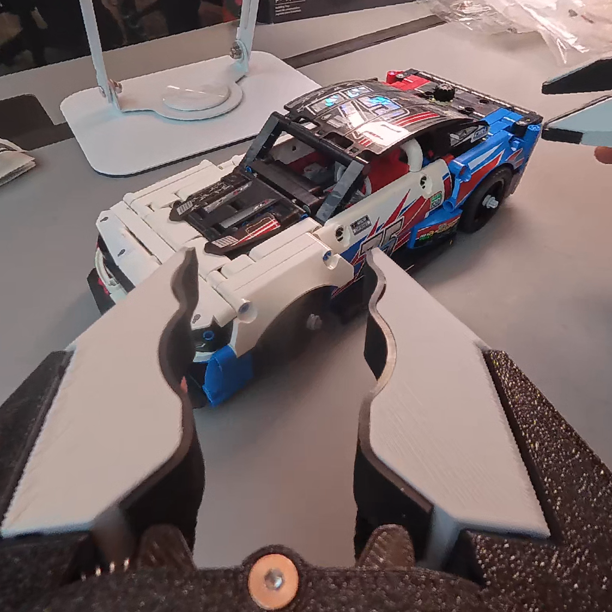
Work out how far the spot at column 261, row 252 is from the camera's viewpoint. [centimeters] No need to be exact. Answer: About 20 cm.
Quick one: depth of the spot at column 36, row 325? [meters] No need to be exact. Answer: About 0.24 m.
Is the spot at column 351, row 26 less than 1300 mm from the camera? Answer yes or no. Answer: Yes.
